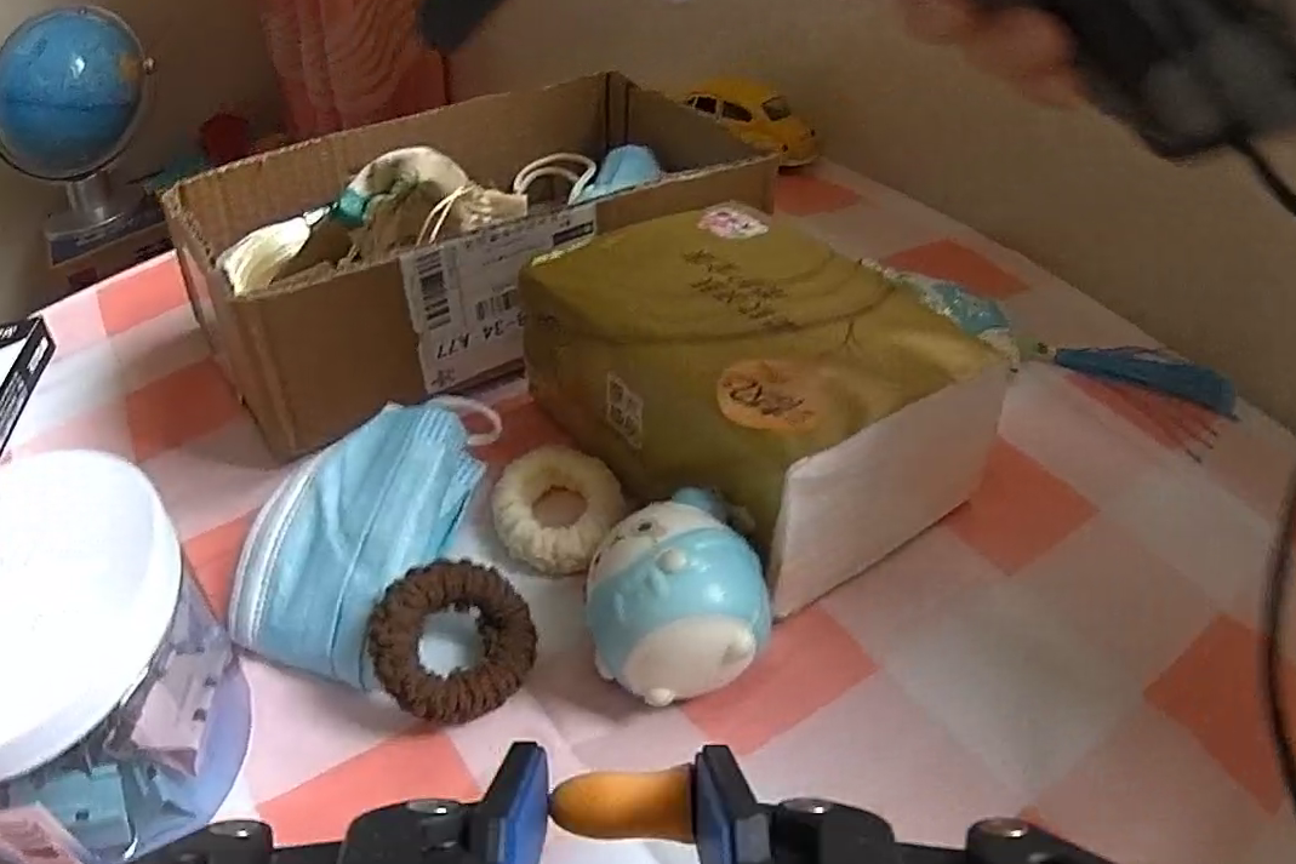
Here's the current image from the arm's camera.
Set the gripper width for the round blue-and-white toy: how wide is it in mm? Number only. 46
Distance from the blue face mask @ column 361, row 532 to the cream scrunchie @ column 558, row 510 in mm? Number only. 70
Which one is less deep in the scene, the cream pouch or the gold tissue pack? gold tissue pack
Give me the range from the camera to the checked counter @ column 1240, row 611. Measure in mm. Number only. 250
